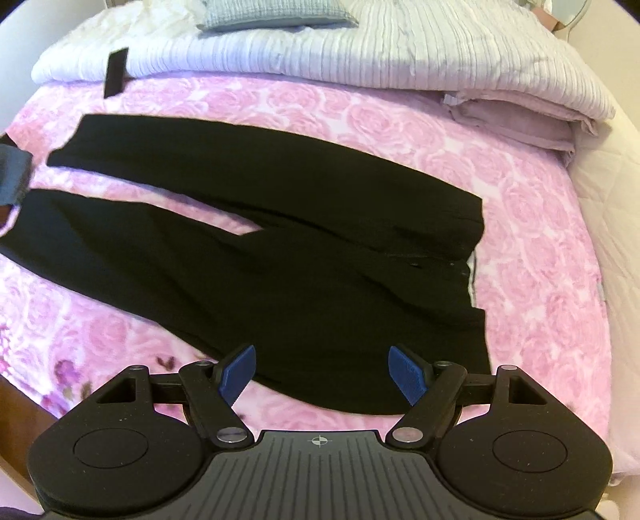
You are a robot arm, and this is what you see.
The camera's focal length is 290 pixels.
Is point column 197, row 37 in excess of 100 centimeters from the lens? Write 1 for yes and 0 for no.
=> 0
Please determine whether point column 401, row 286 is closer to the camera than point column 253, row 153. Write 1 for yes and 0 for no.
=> 1
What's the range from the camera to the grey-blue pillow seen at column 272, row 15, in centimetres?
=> About 55.3 centimeters.
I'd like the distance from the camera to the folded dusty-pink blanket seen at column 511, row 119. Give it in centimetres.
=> About 58.1 centimeters.
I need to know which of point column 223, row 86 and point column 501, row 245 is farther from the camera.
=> Point column 223, row 86.
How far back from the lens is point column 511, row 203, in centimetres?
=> About 51.4 centimeters.
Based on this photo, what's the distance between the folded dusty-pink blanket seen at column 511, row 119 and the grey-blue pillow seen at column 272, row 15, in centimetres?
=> About 68.4 centimeters.
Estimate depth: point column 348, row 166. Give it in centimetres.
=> About 52.6 centimeters.
